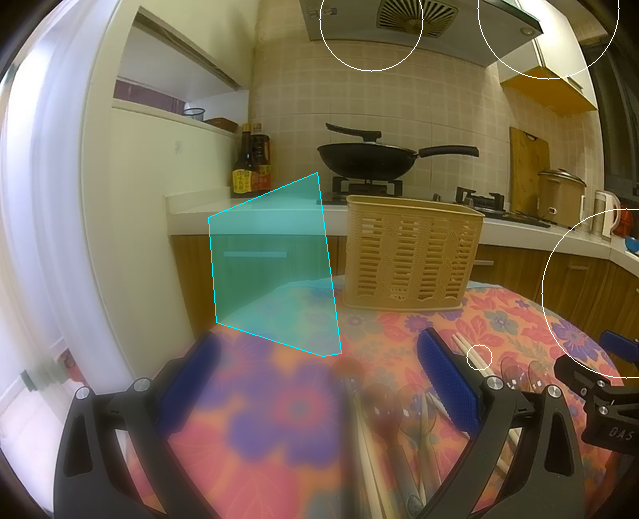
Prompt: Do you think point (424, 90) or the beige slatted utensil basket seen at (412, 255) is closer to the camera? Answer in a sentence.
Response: The beige slatted utensil basket seen at (412, 255) is nearer.

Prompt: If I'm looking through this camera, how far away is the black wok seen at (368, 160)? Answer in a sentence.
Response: I'd estimate 24.3 inches.

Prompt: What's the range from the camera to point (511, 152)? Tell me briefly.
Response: Close to 33.4 inches.

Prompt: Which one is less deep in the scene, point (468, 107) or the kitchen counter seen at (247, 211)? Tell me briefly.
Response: Closer: the kitchen counter seen at (247, 211)

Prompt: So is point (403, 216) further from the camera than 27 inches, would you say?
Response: No.

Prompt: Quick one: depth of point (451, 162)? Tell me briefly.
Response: About 36.6 inches from the camera.

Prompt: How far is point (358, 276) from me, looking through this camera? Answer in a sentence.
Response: Point (358, 276) sits about 12.6 inches away.

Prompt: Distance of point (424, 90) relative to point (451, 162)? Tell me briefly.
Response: About 14.2 inches.

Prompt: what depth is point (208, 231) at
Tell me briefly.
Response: About 19.6 inches from the camera.

